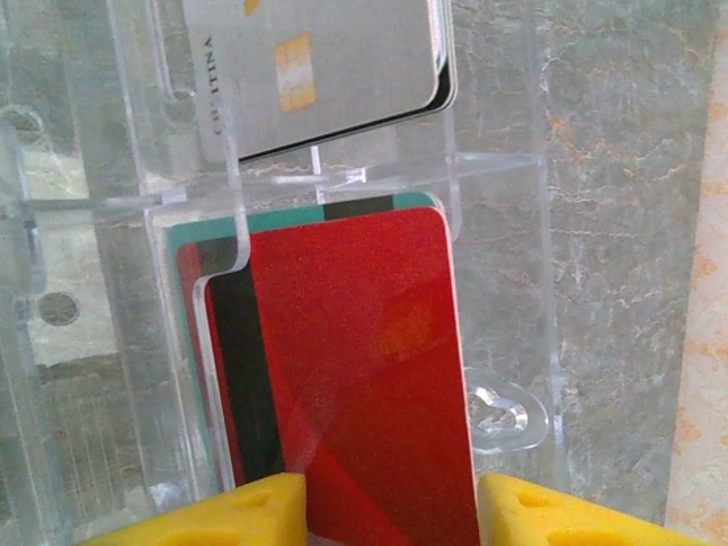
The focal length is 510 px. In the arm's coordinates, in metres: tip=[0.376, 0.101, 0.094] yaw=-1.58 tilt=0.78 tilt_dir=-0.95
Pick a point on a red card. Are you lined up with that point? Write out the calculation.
Red card: at (356, 376)
Where the gripper would land if it went straight down: (395, 498)
Gap right in the image ≈ -0.010 m
Gap up in the image ≈ 0.024 m
Image right, in the arm's axes = (cos(yaw), sin(yaw)) = (cos(-1.58), sin(-1.58)) = (-0.009, -1.000)
Image up, in the arm's axes = (-sin(yaw), cos(yaw)) = (1.000, -0.009)
Move = gap right * image right + gap up * image up = -0.010 * (-0.009, -1.000) + 0.024 * (1.000, -0.009) = (0.024, 0.010) m
New position = tip + move = (0.376, 0.101) + (0.024, 0.010) = (0.400, 0.111) m
Distance to move = sqrt(0.024^2 + 0.010^2) = 0.026 m
Lined up (within 0.02 m)? 0.026 >= 0.02, so no
